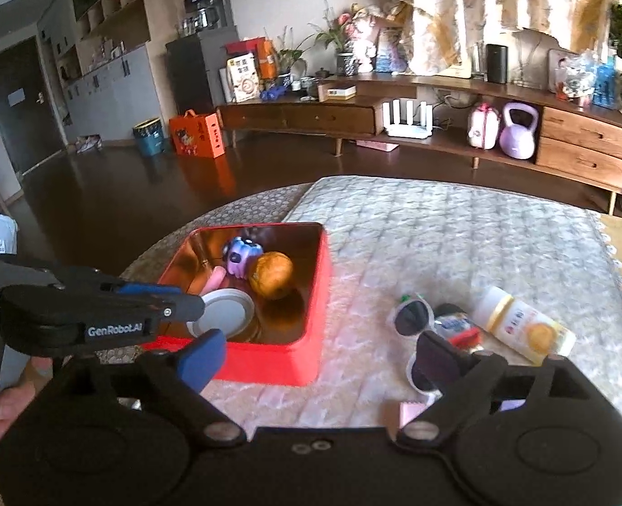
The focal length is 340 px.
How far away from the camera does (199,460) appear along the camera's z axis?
4.7 cm

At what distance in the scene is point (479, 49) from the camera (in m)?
1.333

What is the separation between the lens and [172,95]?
8.108ft

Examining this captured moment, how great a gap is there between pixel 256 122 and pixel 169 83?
3.542 feet

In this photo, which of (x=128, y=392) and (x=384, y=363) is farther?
(x=384, y=363)

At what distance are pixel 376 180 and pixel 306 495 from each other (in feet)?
1.869

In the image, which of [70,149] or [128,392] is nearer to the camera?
[128,392]

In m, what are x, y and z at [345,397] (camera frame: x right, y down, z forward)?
(0.031, 0.131, 0.284)

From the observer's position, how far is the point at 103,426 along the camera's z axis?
0.167 feet

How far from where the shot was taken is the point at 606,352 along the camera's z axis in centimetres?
24.9

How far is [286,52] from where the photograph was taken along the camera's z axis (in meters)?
1.950

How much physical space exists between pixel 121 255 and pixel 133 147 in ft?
6.850

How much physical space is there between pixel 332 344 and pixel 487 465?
0.299 meters

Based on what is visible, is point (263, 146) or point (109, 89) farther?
point (109, 89)

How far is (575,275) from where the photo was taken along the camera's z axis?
0.346 m

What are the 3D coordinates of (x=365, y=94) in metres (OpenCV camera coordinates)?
(0.295, -0.874, 1.698)

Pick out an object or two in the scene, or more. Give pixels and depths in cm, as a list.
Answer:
- quilted white cloth (465,236): 44.2 cm
- white round lid (223,311): 35.4 cm
- red tin box (316,309): 30.6 cm
- purple toy (241,255): 38.9 cm
- white-and-yellow bottle (522,325): 26.4 cm

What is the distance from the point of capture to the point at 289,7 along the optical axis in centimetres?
177.6
